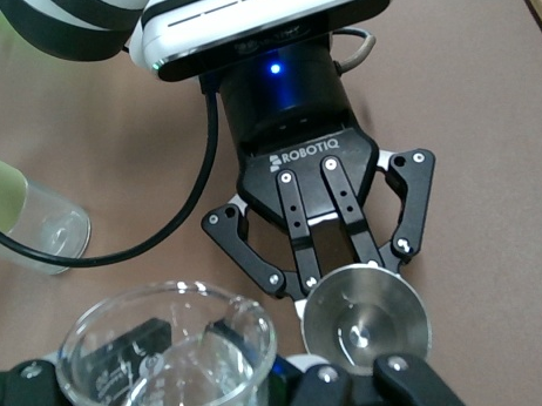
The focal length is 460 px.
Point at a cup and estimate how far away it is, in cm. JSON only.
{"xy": [167, 361], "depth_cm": 13.2}
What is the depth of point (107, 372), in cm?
12.3
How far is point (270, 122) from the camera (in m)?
0.242
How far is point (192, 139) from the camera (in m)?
0.433
